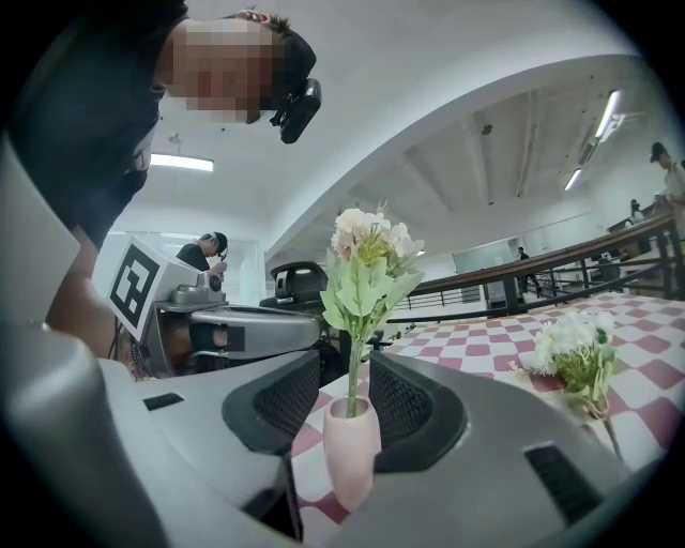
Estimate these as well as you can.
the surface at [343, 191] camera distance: 6 feet.
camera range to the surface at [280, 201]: 9 feet.
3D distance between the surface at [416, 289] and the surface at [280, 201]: 9 feet.
